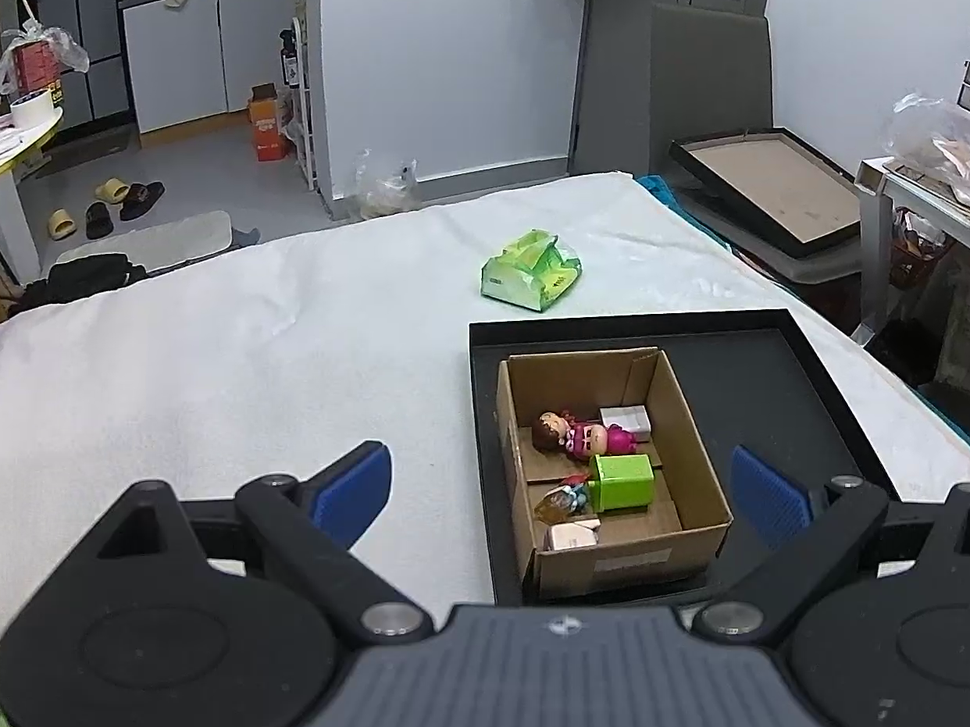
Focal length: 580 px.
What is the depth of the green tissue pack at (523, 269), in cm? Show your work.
True size: about 10.1 cm
Endpoints: (503, 247), (554, 302)
Size in the image = sqrt((554 - 503)^2 + (302 - 247)^2) = 75 px
Depth = focal length * true size / size in the image = 580 * 10.1 / 75 = 78.1 cm
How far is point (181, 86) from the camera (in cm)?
224.8
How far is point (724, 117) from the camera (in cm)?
126.5
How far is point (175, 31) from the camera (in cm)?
206.6
